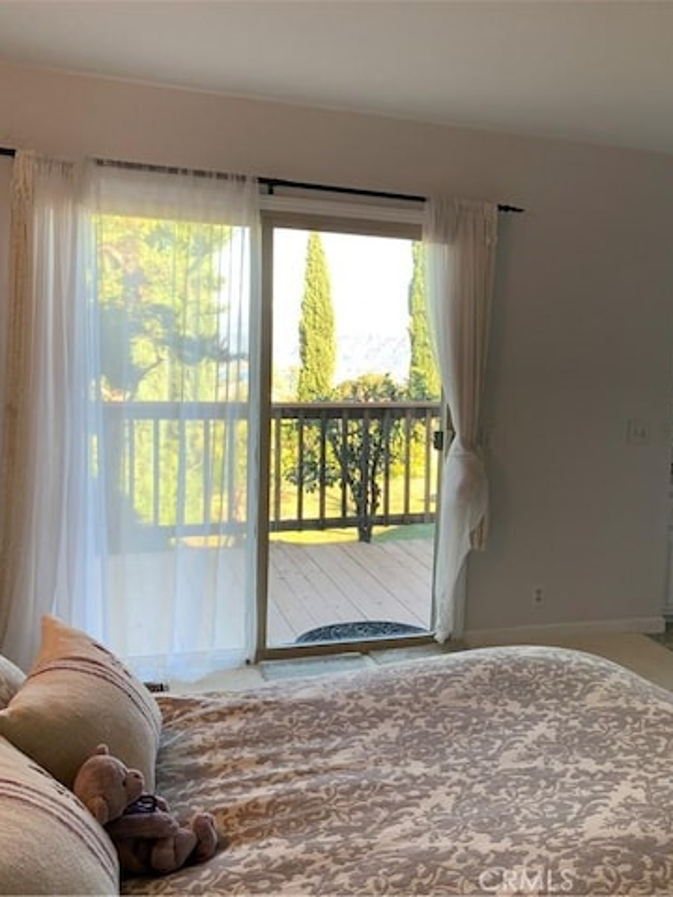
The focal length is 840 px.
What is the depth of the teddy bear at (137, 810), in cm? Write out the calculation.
Edge pixels: (78, 770), (211, 858)
Actual size ~ 26.8 cm
Size in pixels = sqrt((211 - 78)**2 + (858 - 770)**2) = 159 px
Distance from the camera = focal length * actual size / size in pixels = 840 * 26.8 / 159 = 141.6 cm
